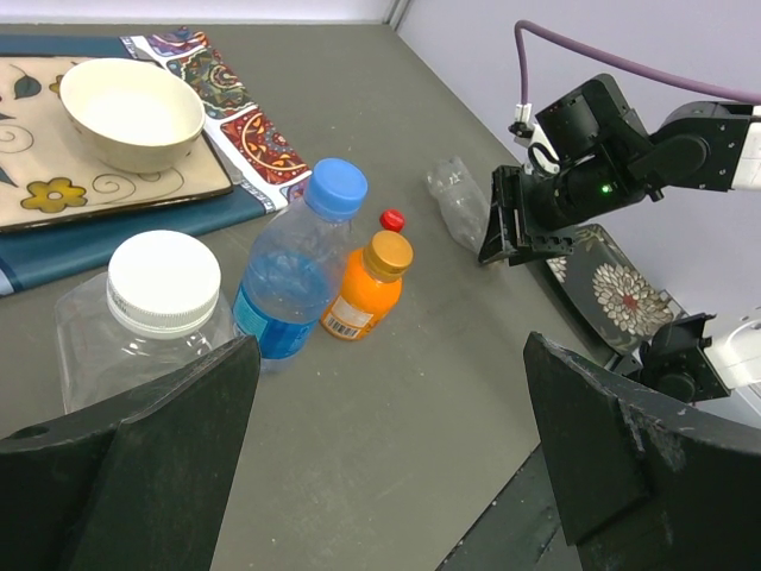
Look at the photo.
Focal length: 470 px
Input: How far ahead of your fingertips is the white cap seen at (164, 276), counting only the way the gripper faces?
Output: 3.2 cm
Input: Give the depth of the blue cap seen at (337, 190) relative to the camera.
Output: 25.1 cm
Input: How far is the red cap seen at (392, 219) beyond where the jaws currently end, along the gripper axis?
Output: 35.2 cm
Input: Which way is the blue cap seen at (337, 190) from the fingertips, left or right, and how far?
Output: Left 2.9 cm
